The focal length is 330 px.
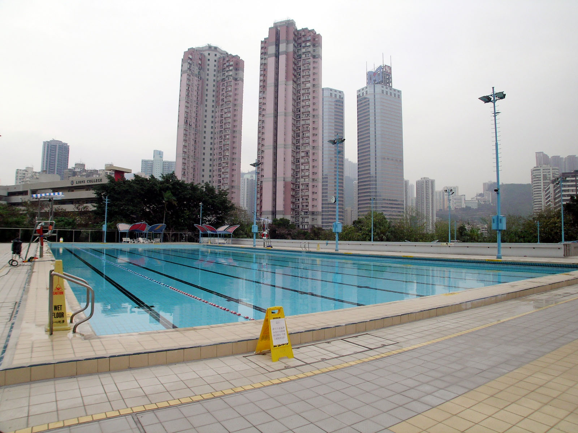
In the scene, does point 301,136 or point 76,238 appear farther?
point 301,136

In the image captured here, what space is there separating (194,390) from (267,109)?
72089mm

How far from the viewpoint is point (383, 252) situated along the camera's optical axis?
70.5ft

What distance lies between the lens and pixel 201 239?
3556cm

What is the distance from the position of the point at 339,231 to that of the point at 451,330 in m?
17.3

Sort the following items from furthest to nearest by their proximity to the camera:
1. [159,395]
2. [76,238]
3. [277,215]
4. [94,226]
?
[277,215] → [94,226] → [76,238] → [159,395]

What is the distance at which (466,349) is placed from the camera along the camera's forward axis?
3.79 meters

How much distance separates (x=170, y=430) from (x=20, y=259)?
14894mm

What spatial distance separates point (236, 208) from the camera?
2228 inches

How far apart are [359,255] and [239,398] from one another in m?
17.0

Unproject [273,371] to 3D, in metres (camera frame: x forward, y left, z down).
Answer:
(3.18, 0.15, 1.47)

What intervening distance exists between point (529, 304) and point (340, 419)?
577 centimetres

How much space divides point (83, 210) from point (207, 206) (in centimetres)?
2322

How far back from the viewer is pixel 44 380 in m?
2.87

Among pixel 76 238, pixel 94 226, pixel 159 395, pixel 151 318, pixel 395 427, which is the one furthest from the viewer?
pixel 94 226

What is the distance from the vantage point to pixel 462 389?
2.79m

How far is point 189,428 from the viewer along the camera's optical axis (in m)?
2.18

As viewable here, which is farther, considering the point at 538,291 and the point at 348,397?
the point at 538,291

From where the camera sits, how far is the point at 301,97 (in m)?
71.0

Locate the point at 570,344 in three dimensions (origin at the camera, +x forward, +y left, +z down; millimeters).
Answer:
(3941, -3315, 1503)

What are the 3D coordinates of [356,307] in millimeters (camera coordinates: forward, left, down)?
(5875, -1182, 1594)

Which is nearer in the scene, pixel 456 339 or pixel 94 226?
pixel 456 339

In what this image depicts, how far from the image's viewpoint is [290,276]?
12047 millimetres
